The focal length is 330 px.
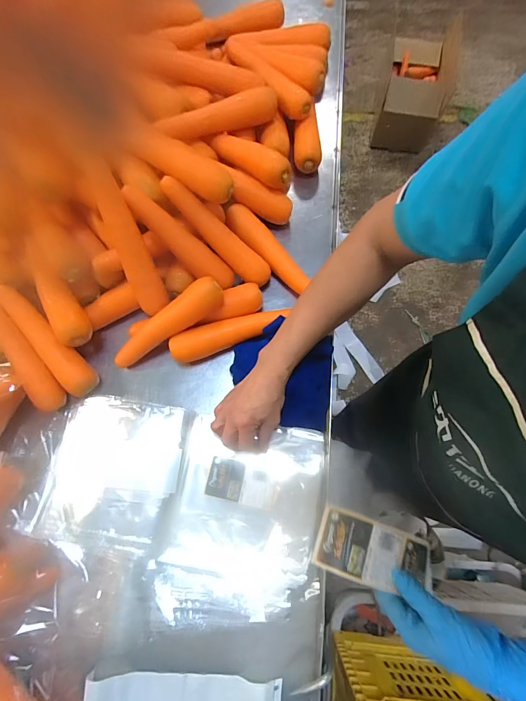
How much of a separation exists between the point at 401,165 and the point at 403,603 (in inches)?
69.02

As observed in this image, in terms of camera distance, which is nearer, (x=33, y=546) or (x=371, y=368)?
(x=33, y=546)

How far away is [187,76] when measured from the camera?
584 millimetres

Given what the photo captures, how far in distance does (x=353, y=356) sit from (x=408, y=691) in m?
1.01

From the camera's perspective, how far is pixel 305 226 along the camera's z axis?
60.4 centimetres

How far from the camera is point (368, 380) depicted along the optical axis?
131.6 centimetres

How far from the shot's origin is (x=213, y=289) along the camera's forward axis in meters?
0.49

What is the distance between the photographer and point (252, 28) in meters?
0.73

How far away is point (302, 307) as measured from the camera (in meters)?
0.41

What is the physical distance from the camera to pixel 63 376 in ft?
1.61

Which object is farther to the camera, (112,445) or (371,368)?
(371,368)

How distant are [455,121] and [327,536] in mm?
1972

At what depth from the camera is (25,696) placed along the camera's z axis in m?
0.38

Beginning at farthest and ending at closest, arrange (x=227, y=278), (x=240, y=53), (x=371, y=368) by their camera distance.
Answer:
1. (x=371, y=368)
2. (x=240, y=53)
3. (x=227, y=278)

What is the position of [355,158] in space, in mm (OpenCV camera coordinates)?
(422, -861, 1620)

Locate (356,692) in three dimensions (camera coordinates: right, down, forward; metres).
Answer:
(0.141, 0.516, 0.444)

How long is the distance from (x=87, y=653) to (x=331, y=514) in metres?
0.38

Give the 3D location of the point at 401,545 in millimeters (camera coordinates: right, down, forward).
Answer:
(155, 220, 348)

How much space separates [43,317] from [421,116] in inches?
68.29

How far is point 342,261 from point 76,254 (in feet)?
1.35

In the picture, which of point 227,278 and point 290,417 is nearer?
point 290,417

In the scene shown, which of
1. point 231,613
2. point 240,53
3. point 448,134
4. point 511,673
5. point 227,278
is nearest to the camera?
point 511,673

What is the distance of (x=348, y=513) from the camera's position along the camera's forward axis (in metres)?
0.35
